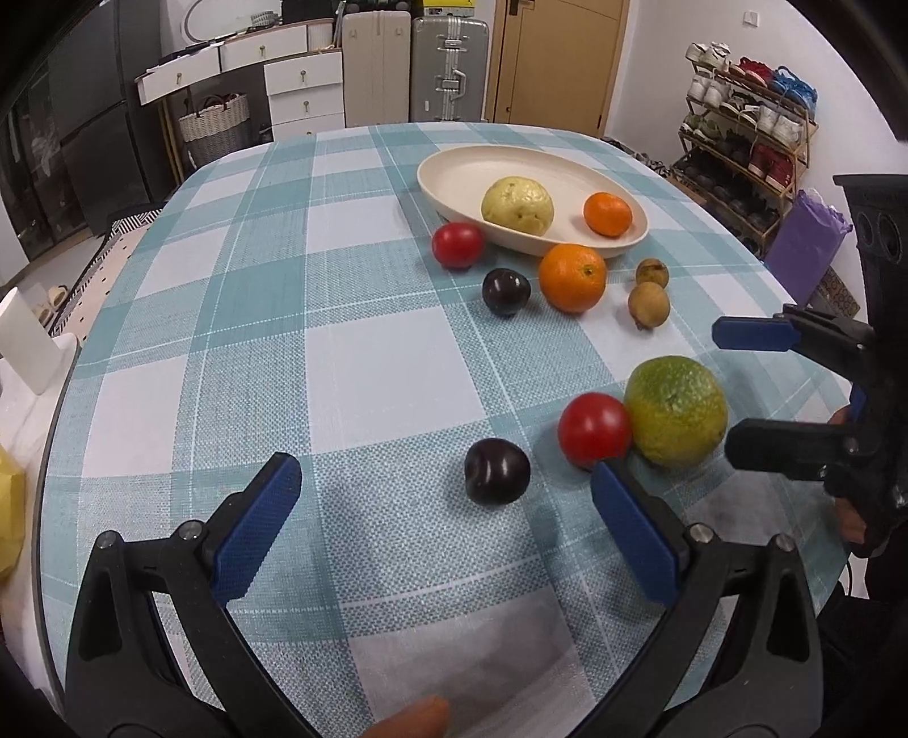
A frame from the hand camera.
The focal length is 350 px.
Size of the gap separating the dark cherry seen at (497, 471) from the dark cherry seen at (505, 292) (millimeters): 80
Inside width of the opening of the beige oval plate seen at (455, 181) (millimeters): 192
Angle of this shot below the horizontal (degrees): 53
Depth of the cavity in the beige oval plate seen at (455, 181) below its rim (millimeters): 25
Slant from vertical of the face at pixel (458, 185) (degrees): 79
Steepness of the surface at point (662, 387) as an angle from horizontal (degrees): 43
